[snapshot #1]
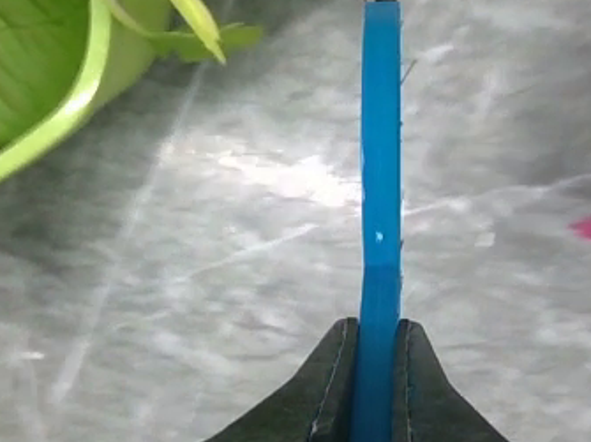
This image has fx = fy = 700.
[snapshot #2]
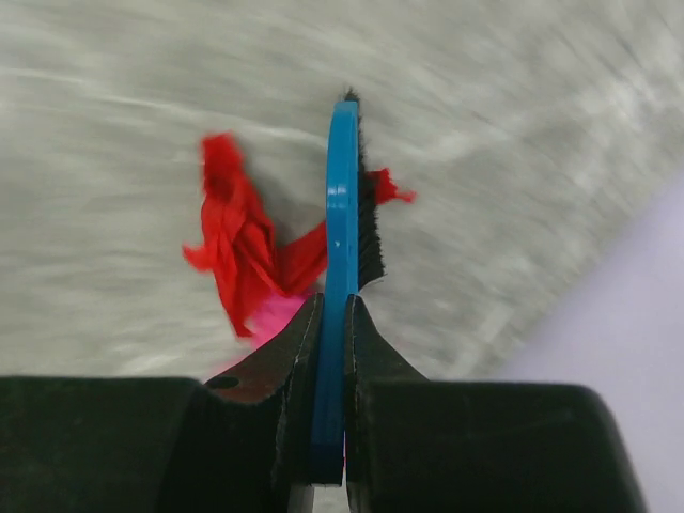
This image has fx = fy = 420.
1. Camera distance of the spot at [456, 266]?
26.5 cm
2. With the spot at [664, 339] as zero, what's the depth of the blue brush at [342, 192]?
-14.2 cm
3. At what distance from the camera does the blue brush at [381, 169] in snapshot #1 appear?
14.5 cm
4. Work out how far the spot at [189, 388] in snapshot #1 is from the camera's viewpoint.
40.2 cm
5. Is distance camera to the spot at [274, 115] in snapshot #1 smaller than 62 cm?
yes
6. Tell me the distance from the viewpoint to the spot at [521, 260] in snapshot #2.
28.0 cm
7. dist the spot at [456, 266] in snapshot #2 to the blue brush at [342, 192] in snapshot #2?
14.5 cm
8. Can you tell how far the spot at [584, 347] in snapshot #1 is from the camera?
29.6 cm
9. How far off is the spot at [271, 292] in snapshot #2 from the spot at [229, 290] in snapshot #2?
2.2 cm
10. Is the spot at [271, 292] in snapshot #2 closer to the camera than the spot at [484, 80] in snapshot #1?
yes
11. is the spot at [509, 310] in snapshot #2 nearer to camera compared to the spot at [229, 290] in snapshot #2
no
